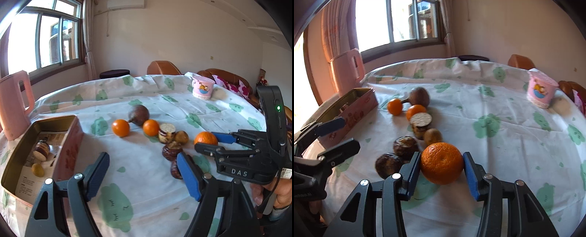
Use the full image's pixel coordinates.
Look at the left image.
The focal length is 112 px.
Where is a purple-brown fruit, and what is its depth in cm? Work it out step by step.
Location: (138, 114)
Endpoints: (135, 124), (143, 105)
Size in pixels = √((143 - 135)² + (124 - 105)²) = 21 px
Actual size ≈ 4.5 cm
Distance = focal length · actual size / size in pixels = 112 · 4.5 / 21 = 24.0 cm
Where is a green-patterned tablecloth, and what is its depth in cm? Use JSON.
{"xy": [128, 182], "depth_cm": 14.4}
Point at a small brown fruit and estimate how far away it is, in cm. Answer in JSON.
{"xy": [181, 137], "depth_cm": 19.7}
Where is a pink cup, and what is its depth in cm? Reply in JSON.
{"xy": [202, 87], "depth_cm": 38.2}
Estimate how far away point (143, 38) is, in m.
1.851
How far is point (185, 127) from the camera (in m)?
0.248
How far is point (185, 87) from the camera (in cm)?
47.0
